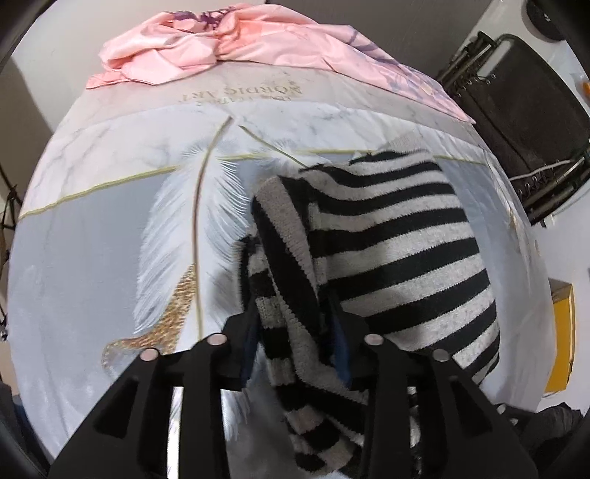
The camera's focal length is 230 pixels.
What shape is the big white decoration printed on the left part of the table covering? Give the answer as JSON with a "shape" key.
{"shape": "long feather with a thin central stem"}
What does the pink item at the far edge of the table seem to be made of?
It seems to be made of a soft, thin fabric.
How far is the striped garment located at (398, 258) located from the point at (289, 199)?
0.083 m
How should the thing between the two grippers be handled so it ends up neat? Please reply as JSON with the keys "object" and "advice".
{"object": "striped knit garment", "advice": "Grip it gently by the edges, spread it flat and smooth out the wrinkles before folding, without pulling hard enough to stretch it."}
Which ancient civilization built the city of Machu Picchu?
Machu Picchu was built by the Inca in the 15th century.
